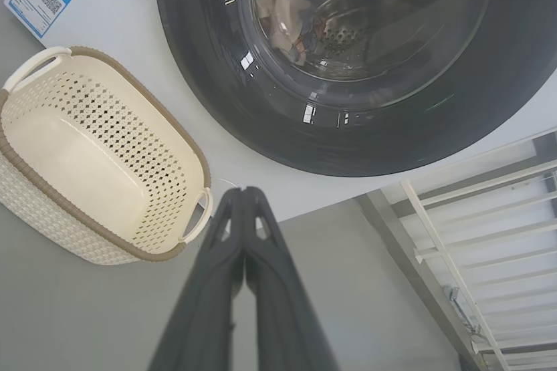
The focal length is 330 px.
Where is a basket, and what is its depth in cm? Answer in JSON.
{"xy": [90, 161], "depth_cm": 51.7}
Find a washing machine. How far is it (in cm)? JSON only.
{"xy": [361, 41], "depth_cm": 45.3}
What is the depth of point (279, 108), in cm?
44.4
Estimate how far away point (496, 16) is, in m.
0.338
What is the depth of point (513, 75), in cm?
34.7
